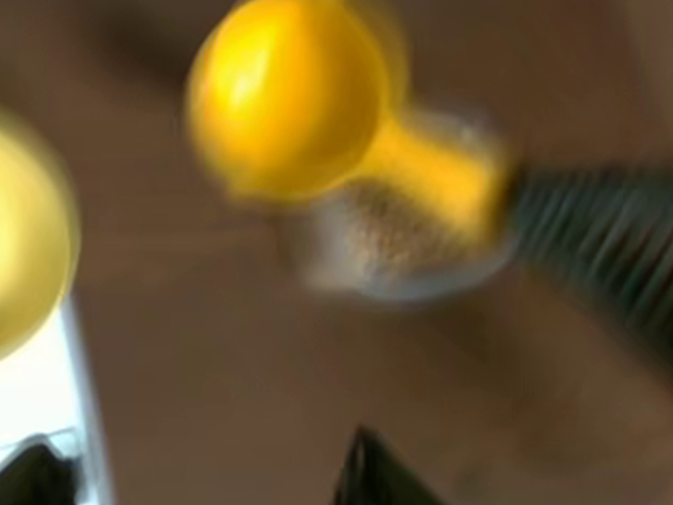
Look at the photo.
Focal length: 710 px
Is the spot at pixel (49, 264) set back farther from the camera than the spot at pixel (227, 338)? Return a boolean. false
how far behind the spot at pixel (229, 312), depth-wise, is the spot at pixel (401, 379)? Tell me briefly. Just about 71 mm.
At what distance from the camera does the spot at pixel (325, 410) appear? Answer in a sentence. I'd say 466 mm.
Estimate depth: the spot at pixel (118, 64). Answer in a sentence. It's roughly 437 mm from the lens.
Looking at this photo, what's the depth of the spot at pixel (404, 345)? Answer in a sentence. That's 521 mm.
